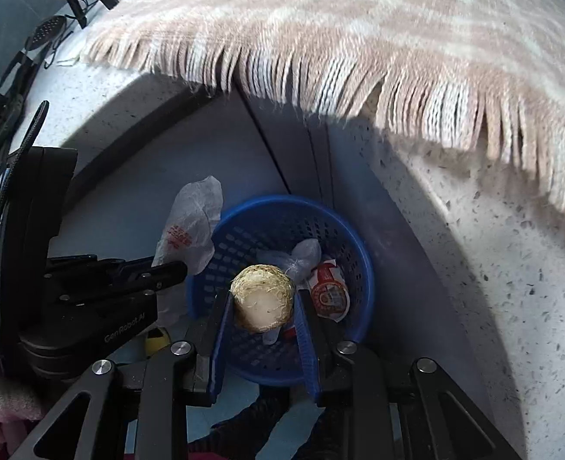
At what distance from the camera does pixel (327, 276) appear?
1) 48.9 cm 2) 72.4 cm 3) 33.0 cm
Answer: 1)
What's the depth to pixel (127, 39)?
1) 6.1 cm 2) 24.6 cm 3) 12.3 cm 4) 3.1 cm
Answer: 3)
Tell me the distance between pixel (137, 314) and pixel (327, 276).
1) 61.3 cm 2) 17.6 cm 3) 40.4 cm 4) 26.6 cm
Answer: 3)
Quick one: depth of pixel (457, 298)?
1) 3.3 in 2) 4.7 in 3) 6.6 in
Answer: 1)
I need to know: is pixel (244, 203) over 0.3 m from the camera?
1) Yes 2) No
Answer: 1)
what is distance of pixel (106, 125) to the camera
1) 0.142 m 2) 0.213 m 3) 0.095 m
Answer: 1)
